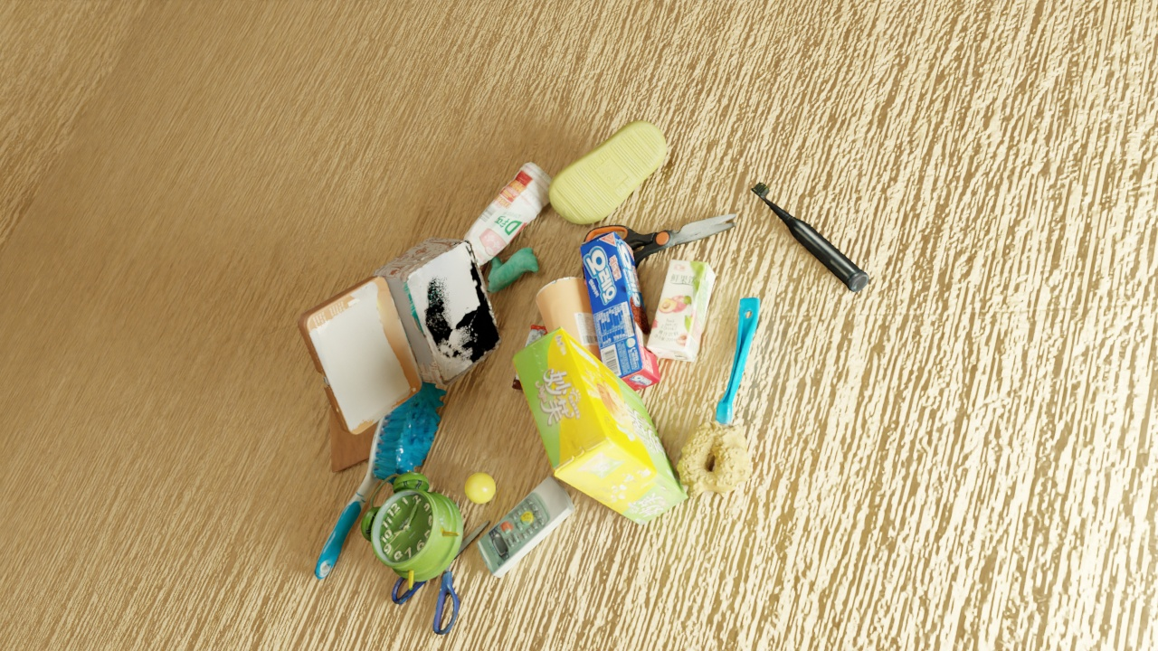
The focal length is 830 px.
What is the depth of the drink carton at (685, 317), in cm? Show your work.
Edges: (694, 261), (671, 359)
Physical size across the line of sight ~ 12.6 cm
Apparent size = sqrt((694 - 671)**2 + (359 - 261)**2) = 101 px
Distance = focal length * physical size / apparent size = 830 * 12.6 / 101 = 103.5 cm
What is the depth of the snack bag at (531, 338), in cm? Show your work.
Edges: (540, 324), (517, 390)
Physical size across the line of sight ~ 9.6 cm
Apparent size = sqrt((540 - 517)**2 + (390 - 324)**2) = 70 px
Distance = focal length * physical size / apparent size = 830 * 9.6 / 70 = 113.8 cm
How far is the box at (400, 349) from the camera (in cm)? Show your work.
Edges: (322, 377), (484, 284)
Physical size across the line of sight ~ 25.0 cm
Apparent size = sqrt((484 - 322)**2 + (377 - 284)**2) = 187 px
Distance = focal length * physical size / apparent size = 830 * 25.0 / 187 = 111.0 cm
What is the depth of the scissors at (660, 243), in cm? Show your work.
Edges: (584, 239), (735, 225)
Physical size across the line of sight ~ 20.4 cm
Apparent size = sqrt((735 - 584)**2 + (239 - 225)**2) = 152 px
Distance = focal length * physical size / apparent size = 830 * 20.4 / 152 = 111.4 cm
